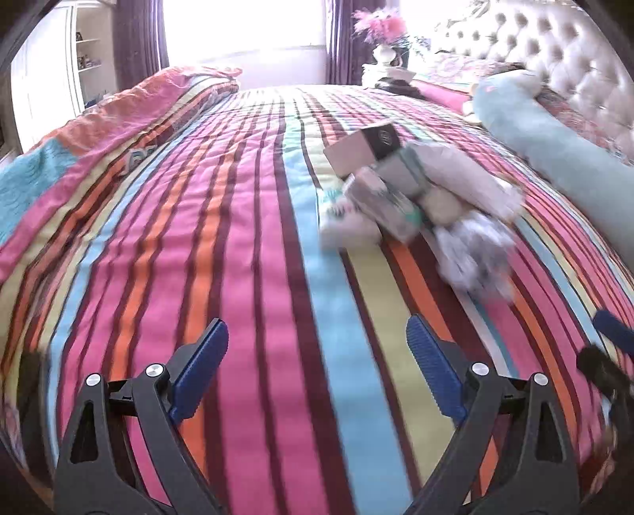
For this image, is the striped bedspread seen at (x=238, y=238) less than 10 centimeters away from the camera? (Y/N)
N.
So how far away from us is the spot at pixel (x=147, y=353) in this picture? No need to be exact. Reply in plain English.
Its depth is about 14 centimeters.
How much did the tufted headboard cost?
I can't tell the headboard's price from a photo.
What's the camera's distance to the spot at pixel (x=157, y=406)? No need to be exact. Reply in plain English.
5 centimeters or so.
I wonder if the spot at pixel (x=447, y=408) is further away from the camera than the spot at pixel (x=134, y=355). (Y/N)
N.
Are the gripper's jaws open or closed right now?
The gripper is open, with its blue-padded fingers spread apart.
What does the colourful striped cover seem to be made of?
Woven fabric, possibly cotton
